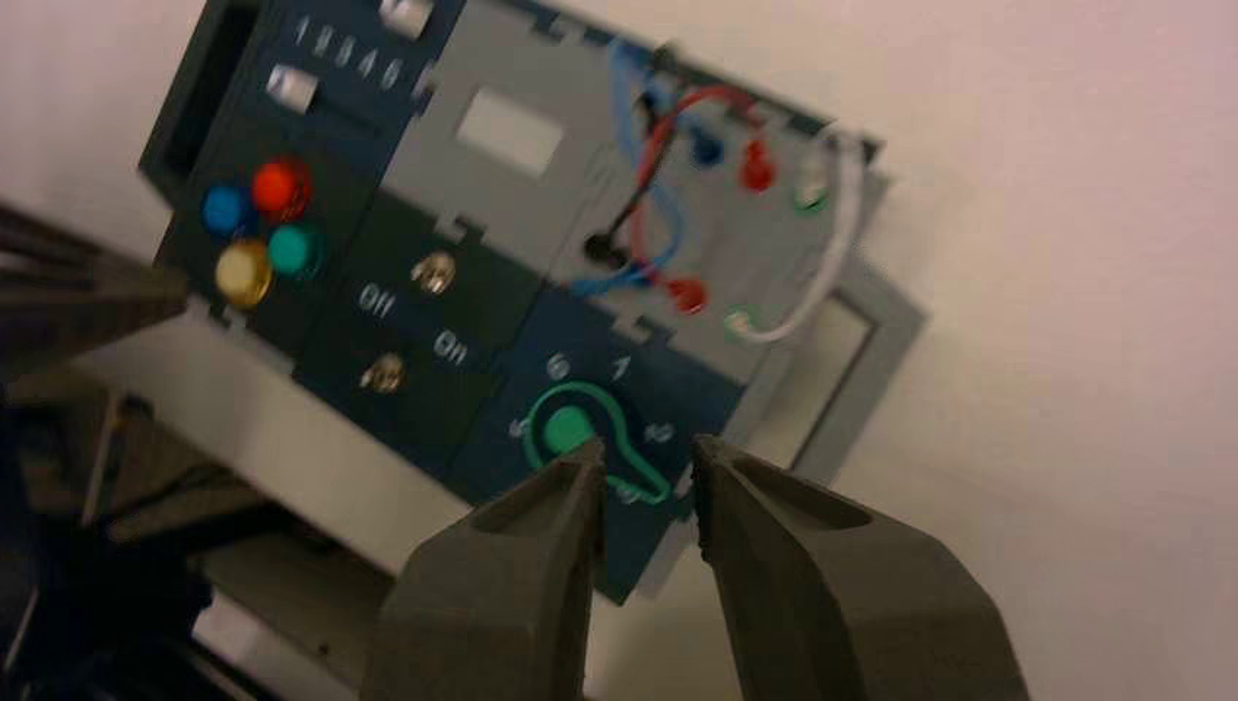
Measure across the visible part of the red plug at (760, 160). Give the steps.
Real span ≈ 1.9 cm
Edges: (754, 190), (764, 144)
Span in pixels = √((764 - 754)² + (190 - 144)²) = 47 px
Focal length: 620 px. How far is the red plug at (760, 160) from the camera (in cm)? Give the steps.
Distance = focal length × real span / span in pixels = 620 × 1.9 / 47 = 25.1 cm
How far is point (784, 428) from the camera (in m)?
0.268
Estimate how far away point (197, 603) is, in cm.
45.1
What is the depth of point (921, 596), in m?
0.071
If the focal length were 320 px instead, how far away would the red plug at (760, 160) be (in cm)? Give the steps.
Distance = focal length × real span / span in pixels = 320 × 1.9 / 47 = 12.9 cm
